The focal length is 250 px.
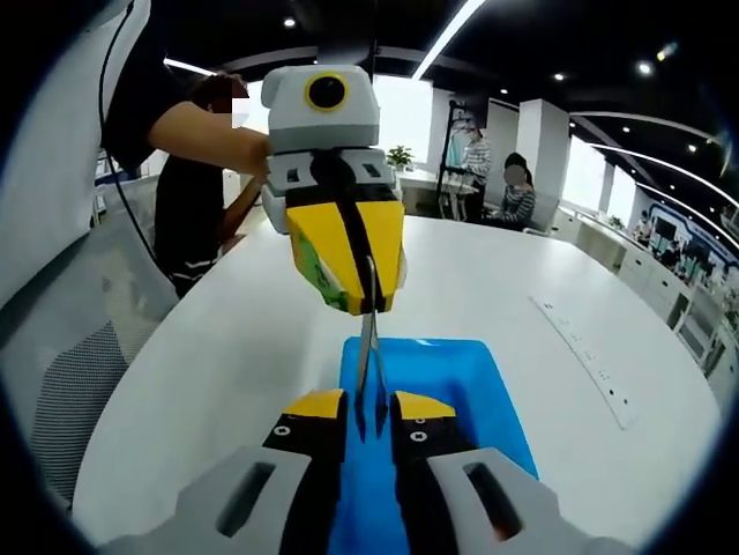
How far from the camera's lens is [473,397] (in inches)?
7.20

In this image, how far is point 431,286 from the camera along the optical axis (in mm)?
379

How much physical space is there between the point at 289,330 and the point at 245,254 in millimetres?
248

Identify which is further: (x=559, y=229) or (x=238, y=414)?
(x=559, y=229)

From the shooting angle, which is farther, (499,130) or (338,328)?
(499,130)

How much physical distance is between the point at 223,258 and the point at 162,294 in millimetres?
166

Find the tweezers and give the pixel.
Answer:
(367, 348)

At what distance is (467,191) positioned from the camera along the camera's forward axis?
2.030 m

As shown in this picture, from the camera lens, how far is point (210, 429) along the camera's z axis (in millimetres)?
143

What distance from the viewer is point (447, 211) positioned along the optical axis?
2276 mm

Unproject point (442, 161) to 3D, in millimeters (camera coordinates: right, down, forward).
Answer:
(558, -943, 1673)

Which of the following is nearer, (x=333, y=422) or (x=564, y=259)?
(x=333, y=422)

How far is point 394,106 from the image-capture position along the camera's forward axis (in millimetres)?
3369

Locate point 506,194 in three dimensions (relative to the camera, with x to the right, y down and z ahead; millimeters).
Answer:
(1203, -781, 1831)

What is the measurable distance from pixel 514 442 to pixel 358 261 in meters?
0.155

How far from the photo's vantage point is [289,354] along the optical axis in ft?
0.767

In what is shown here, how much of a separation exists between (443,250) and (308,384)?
0.419 m

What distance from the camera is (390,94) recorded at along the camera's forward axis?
3.249m
